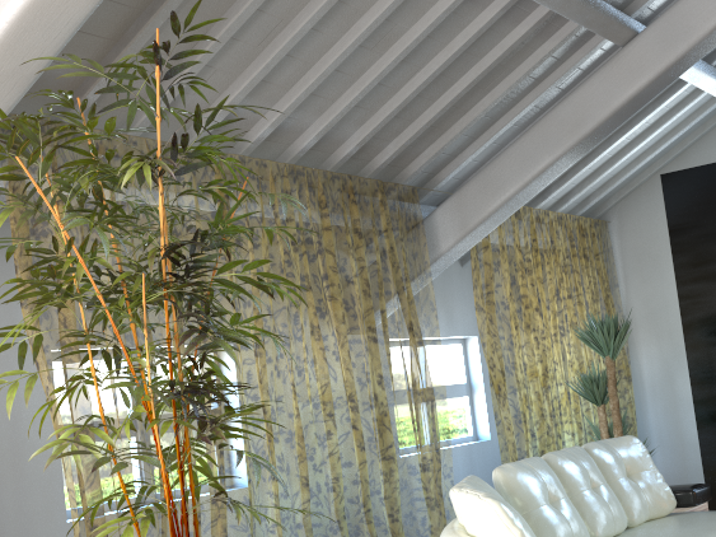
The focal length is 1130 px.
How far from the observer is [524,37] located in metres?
6.96

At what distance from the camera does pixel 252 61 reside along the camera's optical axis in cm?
588

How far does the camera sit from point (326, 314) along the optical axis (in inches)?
390

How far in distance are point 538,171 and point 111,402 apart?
14.0 ft

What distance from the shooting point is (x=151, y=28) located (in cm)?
516

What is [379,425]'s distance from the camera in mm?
13221

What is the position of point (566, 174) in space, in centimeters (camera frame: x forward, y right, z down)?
(949, 176, -79)

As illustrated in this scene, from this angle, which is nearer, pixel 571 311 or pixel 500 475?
pixel 500 475

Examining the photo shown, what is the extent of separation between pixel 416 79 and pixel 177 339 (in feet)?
10.9

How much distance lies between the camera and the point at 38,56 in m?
4.15

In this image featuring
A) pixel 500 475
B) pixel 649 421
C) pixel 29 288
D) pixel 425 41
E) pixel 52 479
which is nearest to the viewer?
pixel 29 288

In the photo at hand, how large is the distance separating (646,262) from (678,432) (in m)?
1.59

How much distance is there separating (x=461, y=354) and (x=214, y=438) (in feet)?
20.6

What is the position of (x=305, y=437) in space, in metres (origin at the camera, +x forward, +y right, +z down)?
(10.52, -0.49, 1.58)

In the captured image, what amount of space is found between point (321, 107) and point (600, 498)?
9.45 ft

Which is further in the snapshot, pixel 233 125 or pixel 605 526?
pixel 233 125

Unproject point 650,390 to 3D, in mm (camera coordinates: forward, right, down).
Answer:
(10411, 2723, 1131)

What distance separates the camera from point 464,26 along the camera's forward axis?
6.62 meters

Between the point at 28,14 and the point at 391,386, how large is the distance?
8.22 m

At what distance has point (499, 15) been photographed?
658 centimetres

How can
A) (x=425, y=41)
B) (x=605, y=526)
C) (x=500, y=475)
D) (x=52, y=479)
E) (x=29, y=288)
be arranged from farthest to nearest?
(x=425, y=41) → (x=52, y=479) → (x=605, y=526) → (x=500, y=475) → (x=29, y=288)

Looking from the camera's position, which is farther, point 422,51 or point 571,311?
point 571,311

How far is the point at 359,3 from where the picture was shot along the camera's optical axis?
5904mm
